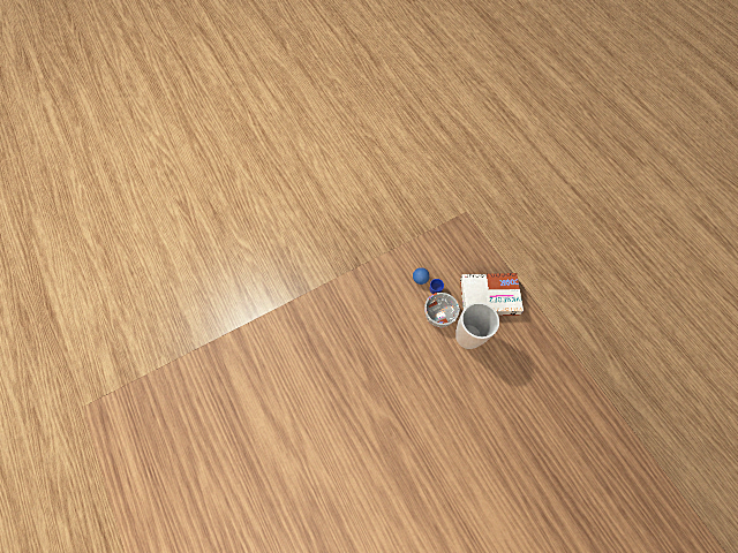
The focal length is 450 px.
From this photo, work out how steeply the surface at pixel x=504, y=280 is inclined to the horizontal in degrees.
0

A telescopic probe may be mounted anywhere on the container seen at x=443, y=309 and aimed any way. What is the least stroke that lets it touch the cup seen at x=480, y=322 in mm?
11

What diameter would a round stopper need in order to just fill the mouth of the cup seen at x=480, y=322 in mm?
75

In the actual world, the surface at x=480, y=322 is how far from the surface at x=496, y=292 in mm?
93

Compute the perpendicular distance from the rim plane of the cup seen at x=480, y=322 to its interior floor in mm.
122

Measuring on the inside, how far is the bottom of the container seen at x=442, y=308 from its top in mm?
36

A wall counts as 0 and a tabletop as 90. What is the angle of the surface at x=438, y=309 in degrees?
90

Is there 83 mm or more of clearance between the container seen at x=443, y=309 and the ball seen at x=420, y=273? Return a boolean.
false

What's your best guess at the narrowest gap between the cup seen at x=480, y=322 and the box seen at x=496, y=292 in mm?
15

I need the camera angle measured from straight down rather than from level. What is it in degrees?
24

